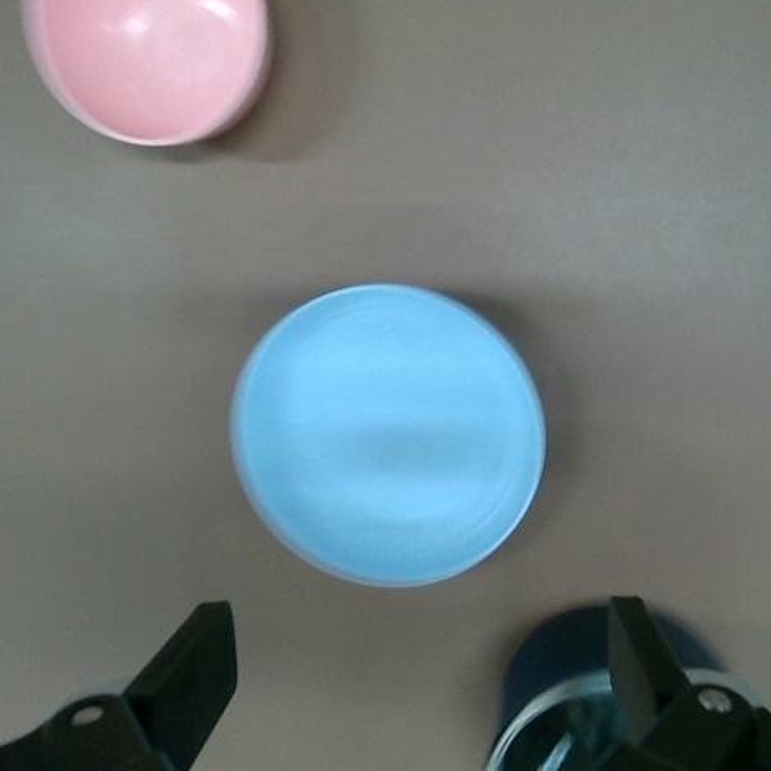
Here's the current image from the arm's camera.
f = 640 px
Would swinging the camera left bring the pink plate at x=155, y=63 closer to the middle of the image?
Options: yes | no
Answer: yes
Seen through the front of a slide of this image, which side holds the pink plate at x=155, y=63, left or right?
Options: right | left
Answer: left
